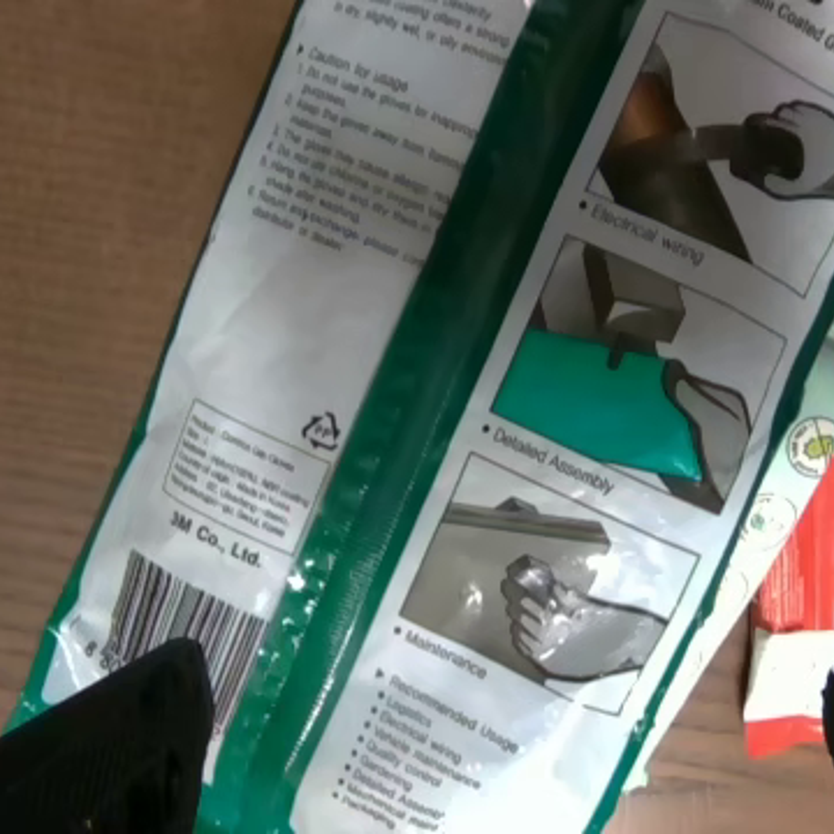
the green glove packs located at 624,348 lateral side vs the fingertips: right
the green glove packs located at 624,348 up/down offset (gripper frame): 0.8 in up
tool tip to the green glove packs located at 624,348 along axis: 2.6 in
